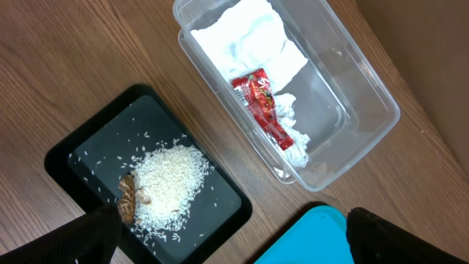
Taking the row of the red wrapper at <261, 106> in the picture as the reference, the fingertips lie below it.
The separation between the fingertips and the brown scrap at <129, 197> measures 32 cm.
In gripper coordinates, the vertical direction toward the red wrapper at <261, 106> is down.
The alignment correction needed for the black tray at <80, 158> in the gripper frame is 24 cm to the left and 12 cm down.
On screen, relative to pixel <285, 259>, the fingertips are higher.
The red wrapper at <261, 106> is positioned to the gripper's right.
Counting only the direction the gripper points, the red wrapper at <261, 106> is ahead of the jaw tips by 29 cm.
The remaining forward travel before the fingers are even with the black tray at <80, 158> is 24 cm.
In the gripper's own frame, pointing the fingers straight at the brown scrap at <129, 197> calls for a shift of 16 cm to the left and 17 cm down.
